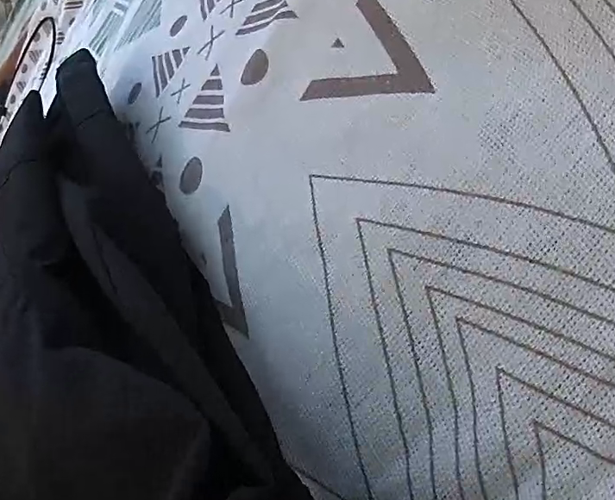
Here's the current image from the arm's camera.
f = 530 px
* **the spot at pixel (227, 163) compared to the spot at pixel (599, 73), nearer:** spot at pixel (599, 73)
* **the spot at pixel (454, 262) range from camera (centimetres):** 10.9
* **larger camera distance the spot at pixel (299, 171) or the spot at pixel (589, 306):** spot at pixel (299, 171)
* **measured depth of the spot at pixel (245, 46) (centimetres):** 20.0
